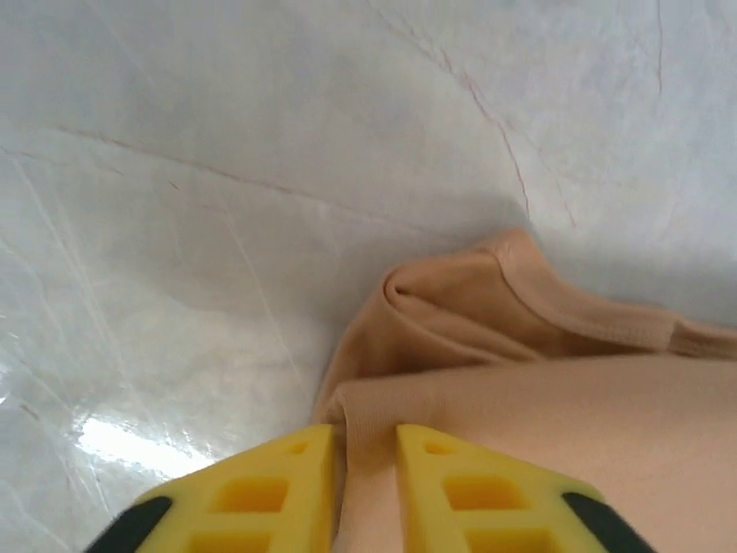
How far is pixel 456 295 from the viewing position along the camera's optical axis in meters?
0.118

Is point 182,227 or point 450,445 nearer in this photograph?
point 450,445

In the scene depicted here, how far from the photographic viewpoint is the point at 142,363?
0.360 feet

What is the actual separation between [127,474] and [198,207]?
0.072 metres

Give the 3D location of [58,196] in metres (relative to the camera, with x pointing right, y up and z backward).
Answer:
(-0.065, 0.017, -0.095)

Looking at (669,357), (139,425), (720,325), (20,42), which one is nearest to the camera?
(20,42)

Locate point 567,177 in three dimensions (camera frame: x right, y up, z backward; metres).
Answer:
(0.060, 0.029, -0.132)

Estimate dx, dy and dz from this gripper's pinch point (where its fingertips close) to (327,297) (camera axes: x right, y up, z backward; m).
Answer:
(-0.010, 0.030, -0.027)

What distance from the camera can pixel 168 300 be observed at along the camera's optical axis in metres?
0.108

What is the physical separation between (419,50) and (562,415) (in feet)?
0.315

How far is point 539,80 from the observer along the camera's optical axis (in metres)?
0.121

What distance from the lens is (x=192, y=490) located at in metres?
0.065

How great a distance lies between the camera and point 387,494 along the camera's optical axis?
0.094 metres

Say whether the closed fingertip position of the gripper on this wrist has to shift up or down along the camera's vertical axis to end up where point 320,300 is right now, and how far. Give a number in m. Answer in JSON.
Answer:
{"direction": "up", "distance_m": 0.029}

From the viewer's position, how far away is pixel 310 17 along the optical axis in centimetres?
10.0

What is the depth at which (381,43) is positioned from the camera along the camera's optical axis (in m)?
0.106

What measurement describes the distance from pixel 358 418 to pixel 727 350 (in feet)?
0.504

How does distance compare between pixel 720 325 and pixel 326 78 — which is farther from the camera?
pixel 720 325

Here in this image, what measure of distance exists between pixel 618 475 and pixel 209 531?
0.131 meters

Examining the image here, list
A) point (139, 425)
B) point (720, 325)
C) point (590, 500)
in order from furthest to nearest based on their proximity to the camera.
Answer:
point (720, 325), point (139, 425), point (590, 500)

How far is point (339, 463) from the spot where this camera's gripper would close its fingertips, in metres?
0.008

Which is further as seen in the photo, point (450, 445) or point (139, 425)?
point (139, 425)

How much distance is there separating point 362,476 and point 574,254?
96 millimetres

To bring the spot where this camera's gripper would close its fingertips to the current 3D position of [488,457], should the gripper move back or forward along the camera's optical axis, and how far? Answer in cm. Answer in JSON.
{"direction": "back", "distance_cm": 1.9}

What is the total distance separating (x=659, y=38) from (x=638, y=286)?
7.6 centimetres

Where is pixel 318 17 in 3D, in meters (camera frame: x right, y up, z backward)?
(-0.010, 0.058, -0.101)

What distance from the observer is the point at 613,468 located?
0.443 feet
